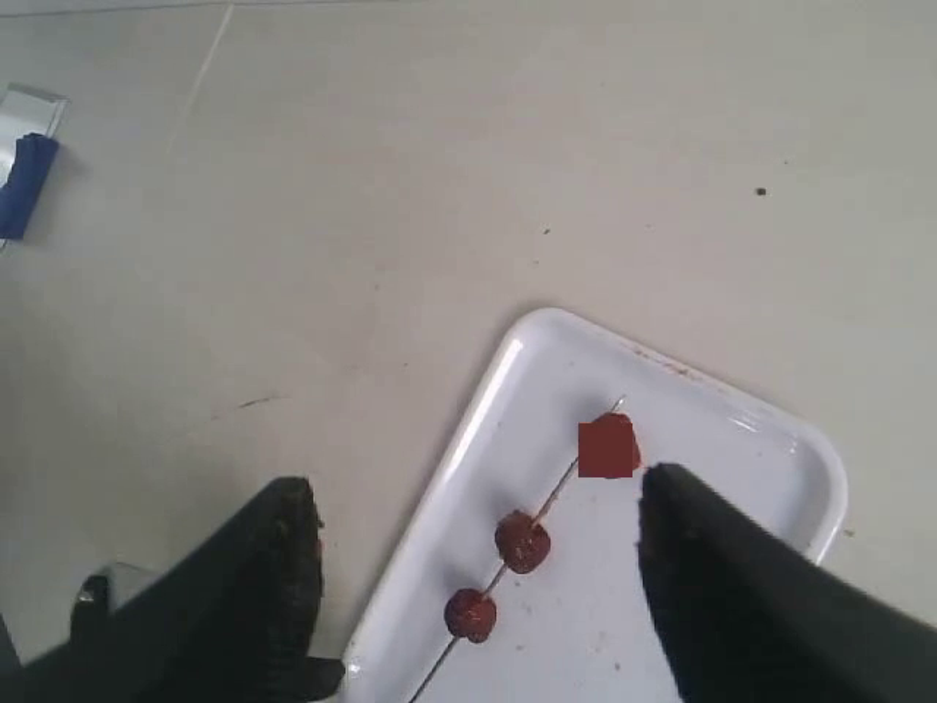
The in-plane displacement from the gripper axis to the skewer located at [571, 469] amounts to 5.5 cm right and 12.6 cm down.
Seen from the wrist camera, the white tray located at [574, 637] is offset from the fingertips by 5.2 cm right.
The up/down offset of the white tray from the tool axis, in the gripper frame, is 18.6 cm down.
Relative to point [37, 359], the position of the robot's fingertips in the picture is lower.
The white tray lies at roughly 34.3 cm from the camera.
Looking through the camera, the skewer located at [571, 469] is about 37.0 cm away.
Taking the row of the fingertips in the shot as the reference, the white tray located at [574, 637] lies below it.
